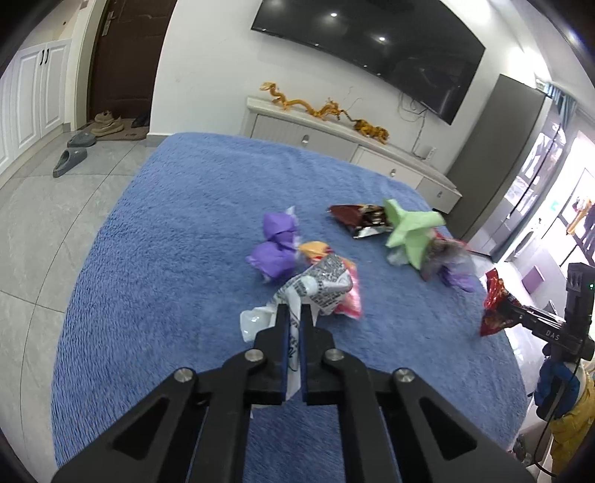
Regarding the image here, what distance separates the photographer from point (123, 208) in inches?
7.44

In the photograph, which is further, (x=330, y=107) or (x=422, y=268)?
(x=330, y=107)

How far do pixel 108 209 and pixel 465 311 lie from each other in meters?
1.180

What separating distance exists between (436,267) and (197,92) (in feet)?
4.557

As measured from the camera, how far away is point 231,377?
0.064 m

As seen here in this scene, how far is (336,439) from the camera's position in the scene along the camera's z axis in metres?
0.114

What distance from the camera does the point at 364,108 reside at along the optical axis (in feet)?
4.045

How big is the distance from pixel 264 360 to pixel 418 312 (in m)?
0.218

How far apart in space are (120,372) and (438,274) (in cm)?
37.9

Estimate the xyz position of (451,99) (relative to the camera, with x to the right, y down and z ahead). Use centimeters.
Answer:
(116.8, -112.6, 111.0)

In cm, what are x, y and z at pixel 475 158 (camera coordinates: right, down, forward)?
(158.5, -80.6, 140.5)

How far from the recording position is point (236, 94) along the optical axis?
1.052 m

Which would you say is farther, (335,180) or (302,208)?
(335,180)

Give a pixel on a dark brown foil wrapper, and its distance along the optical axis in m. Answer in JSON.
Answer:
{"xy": [359, 219], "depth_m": 0.265}

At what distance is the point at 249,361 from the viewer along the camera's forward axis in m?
0.073

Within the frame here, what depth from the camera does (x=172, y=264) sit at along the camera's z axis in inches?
6.71

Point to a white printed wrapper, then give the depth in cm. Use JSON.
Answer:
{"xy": [316, 288], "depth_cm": 12.8}

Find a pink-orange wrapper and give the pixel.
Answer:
(350, 297)

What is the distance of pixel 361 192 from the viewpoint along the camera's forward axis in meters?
0.382

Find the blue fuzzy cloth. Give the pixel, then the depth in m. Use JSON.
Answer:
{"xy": [179, 230], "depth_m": 0.197}
